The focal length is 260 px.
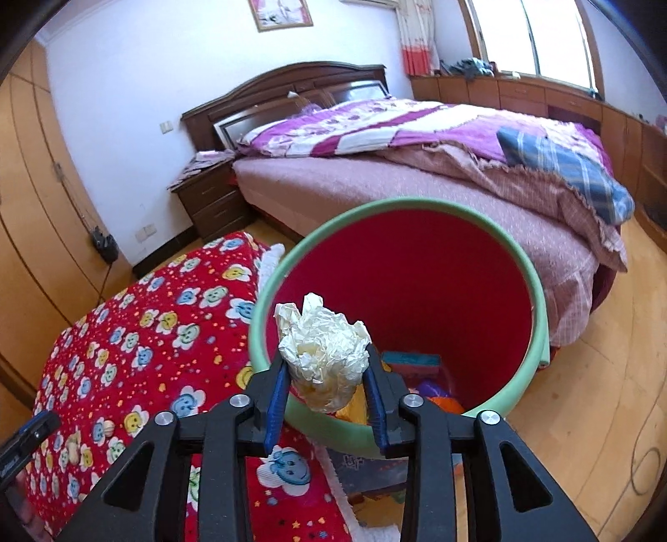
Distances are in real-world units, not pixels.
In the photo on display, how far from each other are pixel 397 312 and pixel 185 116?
79.37 inches

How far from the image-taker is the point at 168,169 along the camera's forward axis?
59.82 inches

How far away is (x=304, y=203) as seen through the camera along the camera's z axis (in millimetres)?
939

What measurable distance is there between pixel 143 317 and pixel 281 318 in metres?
0.287

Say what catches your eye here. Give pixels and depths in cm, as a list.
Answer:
- crumpled paper (322, 354): 10.8 cm
- bin (540, 317): 13.1 cm

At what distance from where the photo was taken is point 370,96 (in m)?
2.060

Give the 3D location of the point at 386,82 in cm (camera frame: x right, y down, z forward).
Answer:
(64.5, -223.9, 213.6)

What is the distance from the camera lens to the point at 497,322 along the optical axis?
0.712 ft

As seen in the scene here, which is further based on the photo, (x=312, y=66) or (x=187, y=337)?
(x=312, y=66)

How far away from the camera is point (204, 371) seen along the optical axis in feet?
0.645

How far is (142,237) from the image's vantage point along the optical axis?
161.2cm

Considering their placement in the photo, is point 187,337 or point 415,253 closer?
point 187,337

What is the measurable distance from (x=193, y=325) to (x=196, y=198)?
155.4 centimetres

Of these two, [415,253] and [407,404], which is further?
[415,253]

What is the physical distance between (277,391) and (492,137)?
1.008 metres

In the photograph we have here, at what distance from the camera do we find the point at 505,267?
0.193 m

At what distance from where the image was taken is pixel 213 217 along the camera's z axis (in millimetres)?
1601

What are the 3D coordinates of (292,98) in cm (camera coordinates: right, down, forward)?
(-29.8, -154.0, 170.4)
